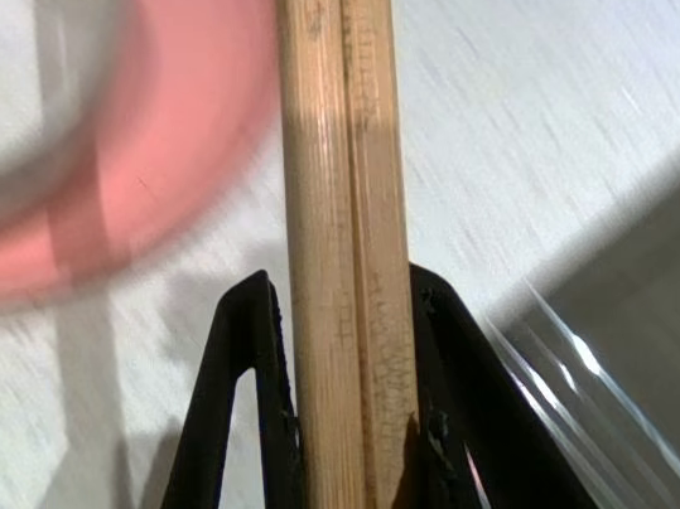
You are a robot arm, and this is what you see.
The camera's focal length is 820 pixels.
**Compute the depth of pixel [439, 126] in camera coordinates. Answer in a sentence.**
I'd say 28.0 centimetres.

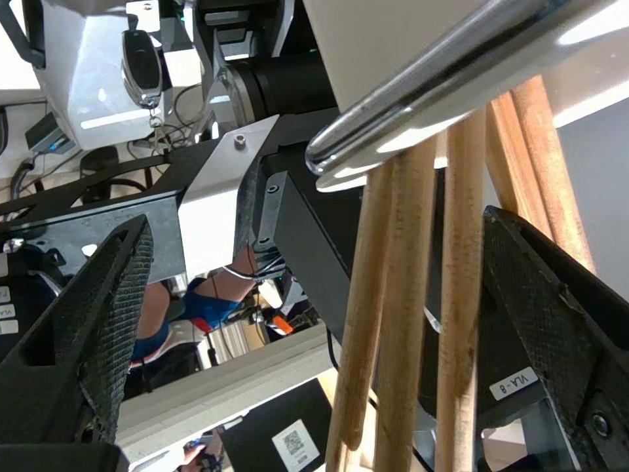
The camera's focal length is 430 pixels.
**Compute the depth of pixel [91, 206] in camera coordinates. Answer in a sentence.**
I'd say 29.6 centimetres.

